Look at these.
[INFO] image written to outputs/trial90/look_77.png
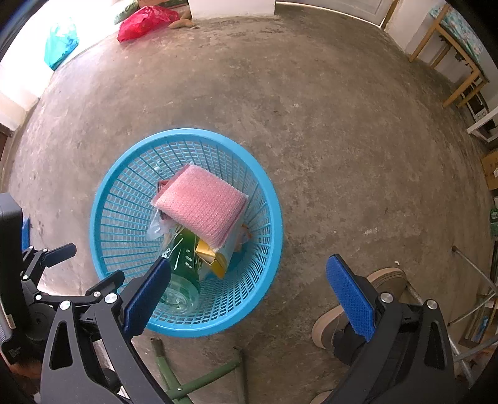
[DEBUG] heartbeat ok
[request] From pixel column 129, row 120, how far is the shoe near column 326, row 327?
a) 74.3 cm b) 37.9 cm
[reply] a
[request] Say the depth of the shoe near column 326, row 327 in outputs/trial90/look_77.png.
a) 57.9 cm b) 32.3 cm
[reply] b
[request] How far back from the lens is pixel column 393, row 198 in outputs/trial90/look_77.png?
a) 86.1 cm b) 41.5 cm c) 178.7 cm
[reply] b
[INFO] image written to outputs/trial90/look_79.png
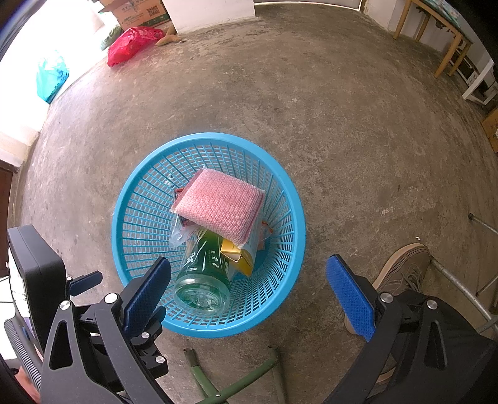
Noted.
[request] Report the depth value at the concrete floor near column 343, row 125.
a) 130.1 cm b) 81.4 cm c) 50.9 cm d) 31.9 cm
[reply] d
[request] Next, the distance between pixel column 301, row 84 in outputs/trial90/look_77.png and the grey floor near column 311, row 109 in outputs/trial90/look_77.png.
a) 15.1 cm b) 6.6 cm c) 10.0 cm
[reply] c
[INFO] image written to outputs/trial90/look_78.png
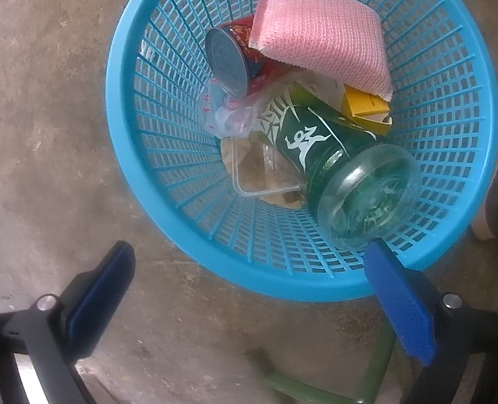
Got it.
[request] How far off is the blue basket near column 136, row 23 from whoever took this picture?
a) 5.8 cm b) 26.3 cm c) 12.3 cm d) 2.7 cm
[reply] c
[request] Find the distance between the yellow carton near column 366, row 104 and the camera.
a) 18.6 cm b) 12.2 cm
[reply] a
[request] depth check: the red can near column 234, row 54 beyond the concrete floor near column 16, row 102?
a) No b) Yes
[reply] a
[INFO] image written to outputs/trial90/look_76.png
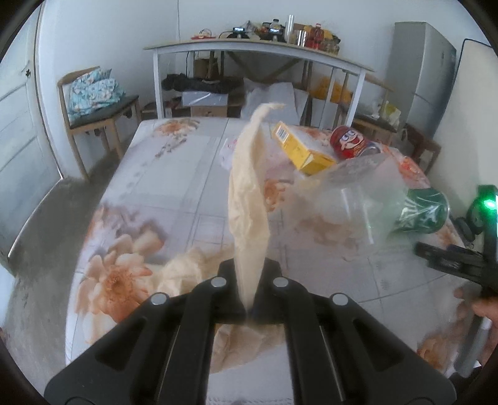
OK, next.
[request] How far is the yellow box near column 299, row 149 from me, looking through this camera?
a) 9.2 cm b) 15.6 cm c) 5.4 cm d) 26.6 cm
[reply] d
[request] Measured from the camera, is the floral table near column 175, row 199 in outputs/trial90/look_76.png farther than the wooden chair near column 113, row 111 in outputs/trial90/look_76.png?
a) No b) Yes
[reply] a
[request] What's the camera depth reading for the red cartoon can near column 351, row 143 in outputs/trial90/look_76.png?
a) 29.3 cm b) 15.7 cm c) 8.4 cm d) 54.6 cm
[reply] a
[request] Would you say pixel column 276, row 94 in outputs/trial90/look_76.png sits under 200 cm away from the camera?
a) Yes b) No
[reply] a
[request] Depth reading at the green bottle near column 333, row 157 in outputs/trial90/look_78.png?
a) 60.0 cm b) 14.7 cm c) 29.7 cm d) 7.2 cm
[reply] b
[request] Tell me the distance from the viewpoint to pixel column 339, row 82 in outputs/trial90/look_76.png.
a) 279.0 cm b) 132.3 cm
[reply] b
